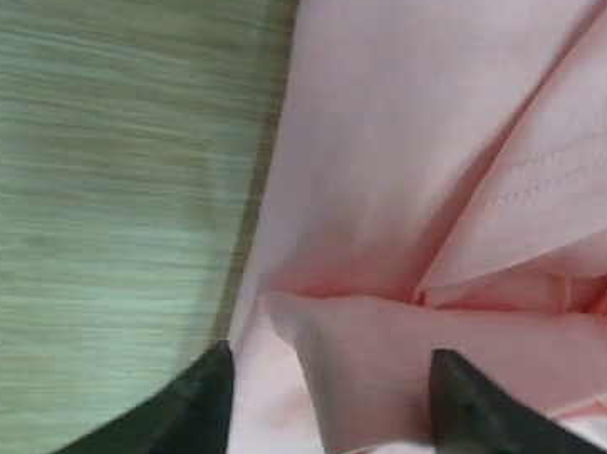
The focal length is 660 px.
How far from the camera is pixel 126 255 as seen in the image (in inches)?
6.53

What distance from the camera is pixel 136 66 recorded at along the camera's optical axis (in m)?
0.139

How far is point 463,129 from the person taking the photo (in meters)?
0.154

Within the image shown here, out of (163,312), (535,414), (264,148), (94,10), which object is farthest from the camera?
(163,312)

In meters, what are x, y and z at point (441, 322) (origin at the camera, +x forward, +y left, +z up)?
(0.161, -0.034, -0.024)

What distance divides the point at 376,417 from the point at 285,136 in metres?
0.066

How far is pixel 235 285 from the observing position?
0.585ft

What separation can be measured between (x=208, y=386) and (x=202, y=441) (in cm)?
1.1

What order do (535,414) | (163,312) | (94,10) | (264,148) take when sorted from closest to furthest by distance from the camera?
(535,414) < (94,10) < (264,148) < (163,312)

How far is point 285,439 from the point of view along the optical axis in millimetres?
204

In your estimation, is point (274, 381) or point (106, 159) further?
point (274, 381)

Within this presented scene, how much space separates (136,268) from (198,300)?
0.020 m

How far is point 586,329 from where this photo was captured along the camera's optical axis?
17.0 cm

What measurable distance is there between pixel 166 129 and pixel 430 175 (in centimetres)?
6.3

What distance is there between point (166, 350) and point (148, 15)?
93 millimetres

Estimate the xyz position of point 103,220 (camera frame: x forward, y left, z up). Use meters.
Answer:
(0.159, 0.047, 0.001)

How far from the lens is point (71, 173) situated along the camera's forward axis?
0.493 ft

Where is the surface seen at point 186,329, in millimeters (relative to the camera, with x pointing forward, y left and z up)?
(184, 32, -29)

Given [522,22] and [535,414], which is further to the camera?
[522,22]

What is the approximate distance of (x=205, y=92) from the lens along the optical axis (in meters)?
0.146

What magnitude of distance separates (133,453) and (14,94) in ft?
0.279

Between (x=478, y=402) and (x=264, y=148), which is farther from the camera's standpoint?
(x=264, y=148)

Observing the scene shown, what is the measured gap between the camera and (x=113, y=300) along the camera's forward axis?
0.568 ft
